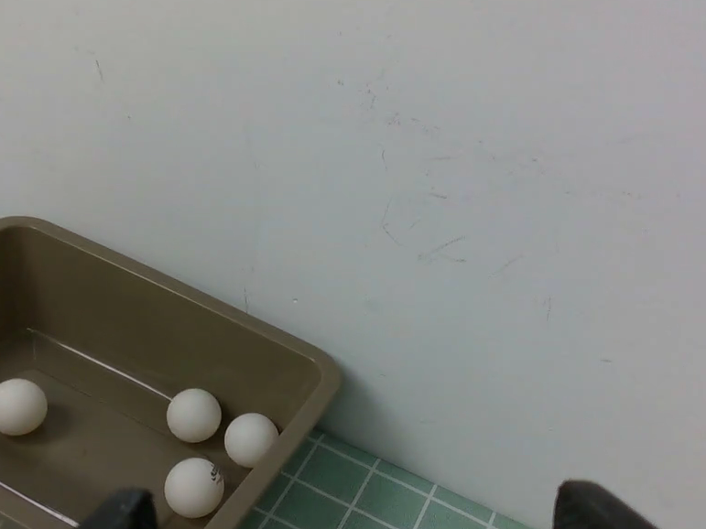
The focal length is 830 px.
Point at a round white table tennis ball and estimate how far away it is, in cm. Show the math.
Location: (196, 479)
Edges: (173, 509), (215, 466)
Size in pixels = √((215 − 173)² + (509 − 466)²) = 60 px
True size ≈ 3.9 cm
Distance from the camera = focal length × true size ÷ size in pixels = 830 × 3.9 ÷ 60 = 54.0 cm
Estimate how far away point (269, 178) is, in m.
0.552
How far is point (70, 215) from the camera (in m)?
0.650
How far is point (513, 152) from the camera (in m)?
0.474
